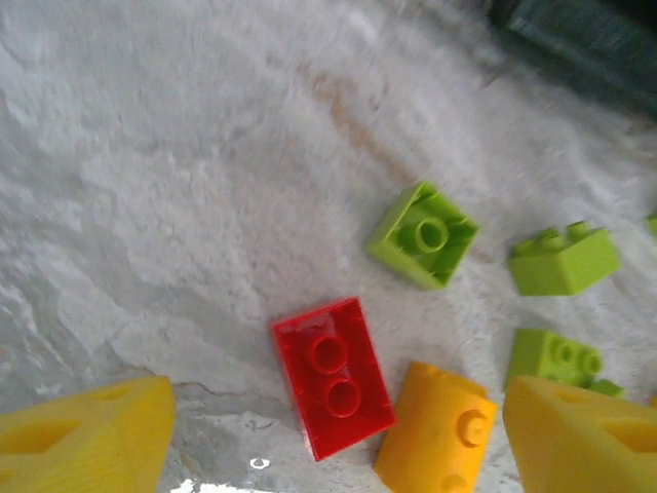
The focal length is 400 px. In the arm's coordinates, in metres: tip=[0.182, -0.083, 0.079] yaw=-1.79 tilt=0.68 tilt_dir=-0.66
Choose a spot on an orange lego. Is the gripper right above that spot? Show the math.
Orange lego: at (434, 449)
Where the gripper would land: (292, 370)
Error right in the picture ≈ 0.051 m
Error up in the picture ≈ -0.030 m
Picture right, in the arm's axes = (cos(yaw), sin(yaw)) = (cos(-1.79), sin(-1.79)) = (-0.217, -0.976)
Picture up, in the arm's axes = (-sin(yaw), cos(yaw)) = (0.976, -0.217)
Move = error right × picture right + error up × picture up = 0.051 × (-0.217, -0.976) + (-0.030) × (0.976, -0.217) = (-0.040, -0.043) m
Goal = tip + move = (0.182, -0.083) + (-0.040, -0.043) = (0.142, -0.126) m
Distance to move = √((-0.040)² + (-0.043)²) = 0.059 m
Lined up (within 0.02 m)? 0.059 ≥ 0.02, so no
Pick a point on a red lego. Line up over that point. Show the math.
Red lego: at (324, 344)
Where the gripper would land: (292, 370)
Error right in the picture ≈ 0.011 m
Error up in the picture ≈ 0.009 m
Picture right, in the arm's axes = (cos(yaw), sin(yaw)) = (cos(-1.79), sin(-1.79)) = (-0.217, -0.976)
Picture up, in the arm's axes = (-sin(yaw), cos(yaw)) = (0.976, -0.217)
Move = error right × picture right + error up × picture up = 0.011 × (-0.217, -0.976) + 0.009 × (0.976, -0.217) = (0.006, -0.013) m
Goal = tip + move = (0.182, -0.083) + (0.006, -0.013) = (0.188, -0.096) m
Distance to move = √(0.006² + (-0.013)²) = 0.014 m
Lined up to begin with (within 0.02 m)? 0.014 < 0.02, so yes
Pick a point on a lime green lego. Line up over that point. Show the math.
Lime green lego: at (423, 238)
Where the gripper would land: (292, 370)
Error right in the picture ≈ 0.053 m
Error up in the picture ≈ 0.050 m
Picture right, in the arm's axes = (cos(yaw), sin(yaw)) = (cos(-1.79), sin(-1.79)) = (-0.217, -0.976)
Picture up, in the arm's axes = (-sin(yaw), cos(yaw)) = (0.976, -0.217)
Move = error right × picture right + error up × picture up = 0.053 × (-0.217, -0.976) + 0.050 × (0.976, -0.217) = (0.037, -0.063) m
Goal = tip + move = (0.182, -0.083) + (0.037, -0.063) = (0.219, -0.146) m
Distance to move = √(0.037² + (-0.063)²) = 0.073 m
Lined up to begin with (within 0.02 m)? 0.073 ≥ 0.02, so no
